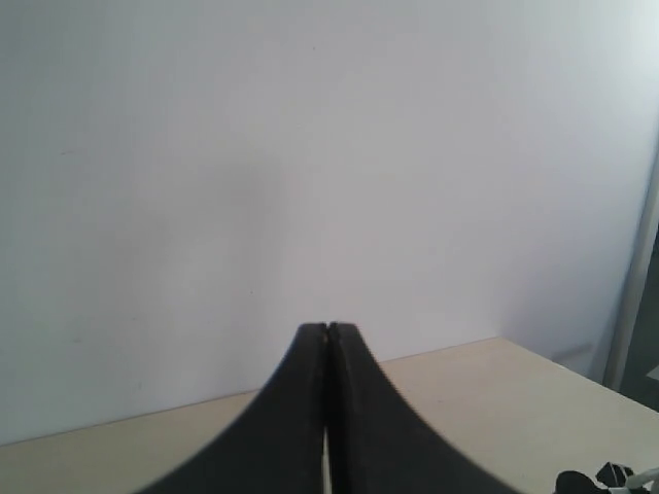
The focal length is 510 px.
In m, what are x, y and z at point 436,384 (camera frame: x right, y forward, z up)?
(0.191, 0.894, -0.282)

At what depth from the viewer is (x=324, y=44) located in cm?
73.5

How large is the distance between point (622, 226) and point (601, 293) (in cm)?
18.5

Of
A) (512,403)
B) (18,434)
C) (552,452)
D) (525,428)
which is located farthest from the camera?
(512,403)

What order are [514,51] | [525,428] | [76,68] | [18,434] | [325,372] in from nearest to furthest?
[325,372] → [76,68] → [18,434] → [525,428] → [514,51]

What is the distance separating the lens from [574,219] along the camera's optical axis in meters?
1.21

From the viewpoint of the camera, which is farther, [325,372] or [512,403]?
[512,403]

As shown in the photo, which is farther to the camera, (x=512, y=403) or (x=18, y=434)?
(x=512, y=403)

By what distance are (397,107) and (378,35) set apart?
118mm

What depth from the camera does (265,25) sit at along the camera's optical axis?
0.68 m

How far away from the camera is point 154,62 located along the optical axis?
616 mm

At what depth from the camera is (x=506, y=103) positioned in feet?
3.21

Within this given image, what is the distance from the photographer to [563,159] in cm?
112.4

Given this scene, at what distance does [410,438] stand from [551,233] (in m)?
1.20

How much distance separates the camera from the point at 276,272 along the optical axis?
78.0 cm

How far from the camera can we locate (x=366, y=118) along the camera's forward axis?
0.81m

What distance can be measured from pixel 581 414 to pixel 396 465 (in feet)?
3.04

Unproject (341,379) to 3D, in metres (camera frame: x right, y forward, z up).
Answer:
(0.003, 0.091, -0.028)

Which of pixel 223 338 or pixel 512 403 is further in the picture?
pixel 512 403

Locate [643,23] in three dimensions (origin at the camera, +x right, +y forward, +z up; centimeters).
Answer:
(71.8, 116.3, 45.7)

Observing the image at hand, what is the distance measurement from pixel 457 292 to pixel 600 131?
1.732 feet

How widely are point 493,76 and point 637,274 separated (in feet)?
2.77

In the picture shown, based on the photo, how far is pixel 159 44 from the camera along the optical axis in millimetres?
614
